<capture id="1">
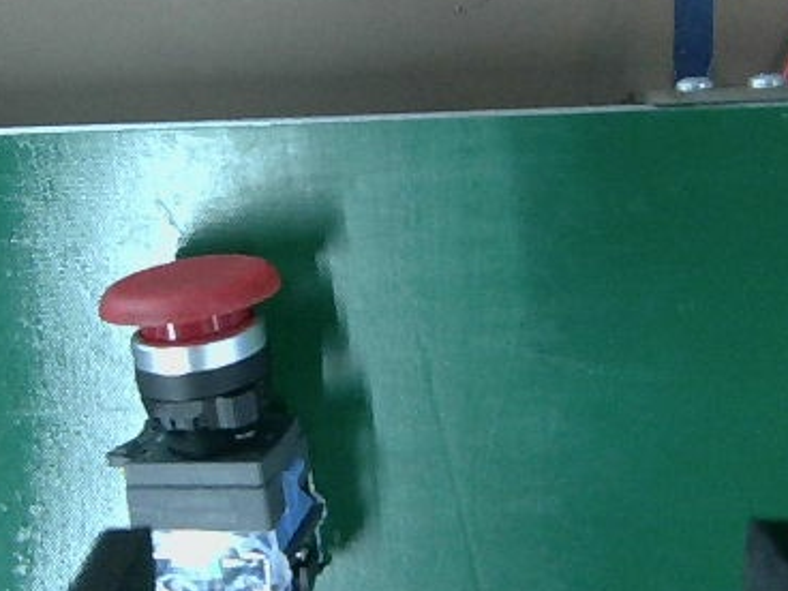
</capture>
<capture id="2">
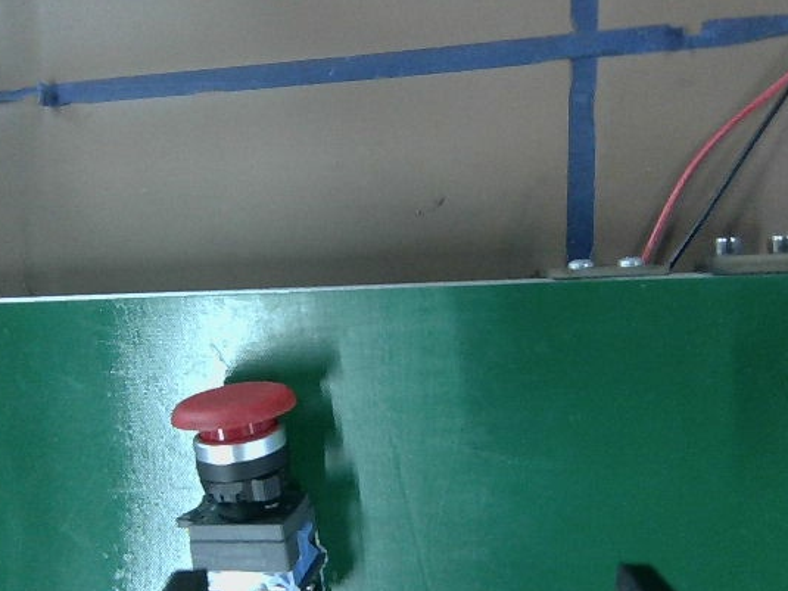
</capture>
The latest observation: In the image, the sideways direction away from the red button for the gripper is right.
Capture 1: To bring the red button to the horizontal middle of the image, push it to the right.
